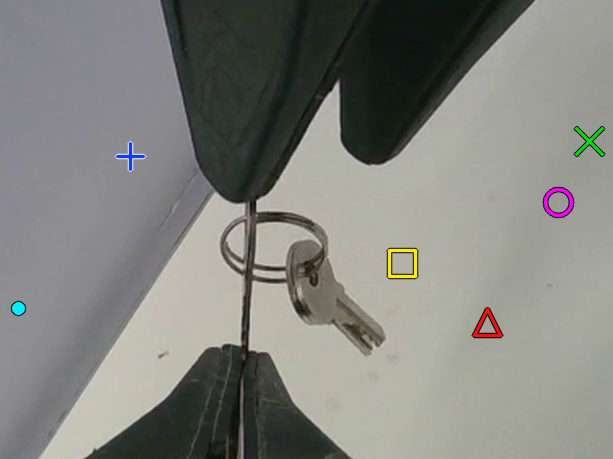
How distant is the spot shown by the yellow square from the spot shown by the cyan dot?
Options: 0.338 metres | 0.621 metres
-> 0.338 metres
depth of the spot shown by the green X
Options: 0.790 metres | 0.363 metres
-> 0.363 metres
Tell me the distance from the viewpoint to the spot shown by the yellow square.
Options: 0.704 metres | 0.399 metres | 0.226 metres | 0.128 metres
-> 0.399 metres
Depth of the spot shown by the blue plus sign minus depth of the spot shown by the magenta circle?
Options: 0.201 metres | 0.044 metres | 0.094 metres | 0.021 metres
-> 0.201 metres
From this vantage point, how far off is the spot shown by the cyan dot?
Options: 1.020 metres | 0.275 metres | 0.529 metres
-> 0.529 metres
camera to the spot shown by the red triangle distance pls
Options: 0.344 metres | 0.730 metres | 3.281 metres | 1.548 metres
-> 0.344 metres
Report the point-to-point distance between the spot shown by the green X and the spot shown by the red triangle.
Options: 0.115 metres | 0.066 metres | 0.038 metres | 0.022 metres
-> 0.115 metres
